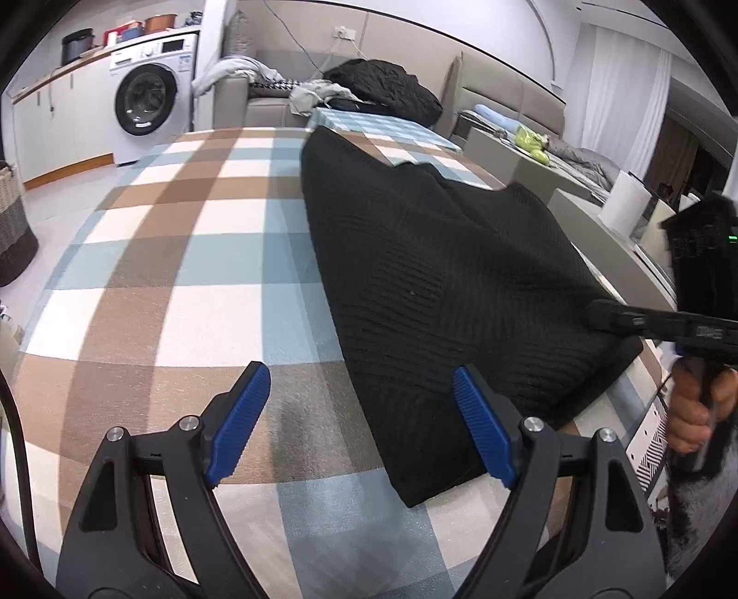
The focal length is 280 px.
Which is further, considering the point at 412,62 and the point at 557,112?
the point at 557,112

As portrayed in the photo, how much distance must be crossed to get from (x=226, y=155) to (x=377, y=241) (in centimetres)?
35.6

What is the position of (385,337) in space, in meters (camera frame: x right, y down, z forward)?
(0.015, 0.026, 0.162)

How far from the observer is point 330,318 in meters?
0.20

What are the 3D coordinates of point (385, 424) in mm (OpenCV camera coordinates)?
(14, 68, 136)

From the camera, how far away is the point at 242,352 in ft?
0.54

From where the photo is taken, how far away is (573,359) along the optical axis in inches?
5.48

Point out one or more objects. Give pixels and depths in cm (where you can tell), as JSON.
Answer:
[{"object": "checked tabletop", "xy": [151, 240], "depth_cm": 22.0}, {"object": "black knit garment", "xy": [443, 276]}]

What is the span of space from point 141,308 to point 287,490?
162mm

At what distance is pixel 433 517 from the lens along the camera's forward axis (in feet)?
0.36

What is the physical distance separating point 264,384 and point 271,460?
49 mm

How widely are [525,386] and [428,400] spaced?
2.27 inches

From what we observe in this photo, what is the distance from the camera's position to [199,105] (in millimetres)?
1403

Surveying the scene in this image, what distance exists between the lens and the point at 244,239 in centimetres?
24.4

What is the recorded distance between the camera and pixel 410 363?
15.2 cm

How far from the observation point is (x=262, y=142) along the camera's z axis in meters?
0.47

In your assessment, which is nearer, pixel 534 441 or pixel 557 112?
pixel 534 441

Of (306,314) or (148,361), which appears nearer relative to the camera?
(148,361)
